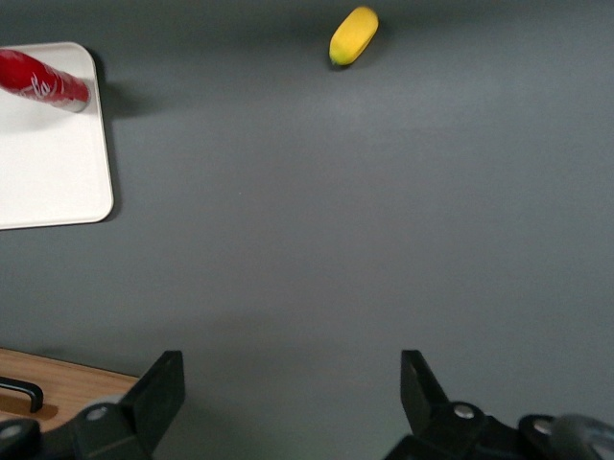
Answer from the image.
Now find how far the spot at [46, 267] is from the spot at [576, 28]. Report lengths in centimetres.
roughly 89.0 centimetres
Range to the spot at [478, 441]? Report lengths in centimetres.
roughly 8.5 centimetres
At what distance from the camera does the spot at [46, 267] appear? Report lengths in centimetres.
roughly 57.2 centimetres
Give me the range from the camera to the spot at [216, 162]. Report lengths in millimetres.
roughly 561 millimetres
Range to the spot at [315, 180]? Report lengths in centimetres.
roughly 56.7 centimetres
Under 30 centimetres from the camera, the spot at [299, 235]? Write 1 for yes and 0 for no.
0
